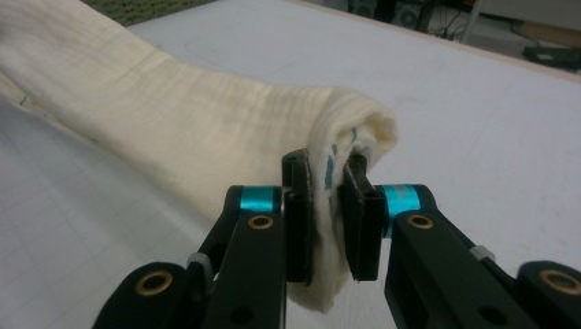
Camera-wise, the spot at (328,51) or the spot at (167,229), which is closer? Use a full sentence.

The nearer to the camera, of the spot at (328,51) and the spot at (167,229), is the spot at (167,229).

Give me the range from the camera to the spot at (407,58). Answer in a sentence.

The distance between the camera and the spot at (407,58) comes out to 35.4 centimeters.

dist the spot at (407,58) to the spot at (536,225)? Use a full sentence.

As the crow flies, the spot at (407,58) to the spot at (536,225) is 23.5 centimeters.

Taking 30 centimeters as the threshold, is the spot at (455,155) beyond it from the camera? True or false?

false

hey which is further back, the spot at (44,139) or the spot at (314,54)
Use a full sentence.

Comparing how far the spot at (44,139) and the spot at (314,54) are from the camera, the farther is the spot at (314,54).

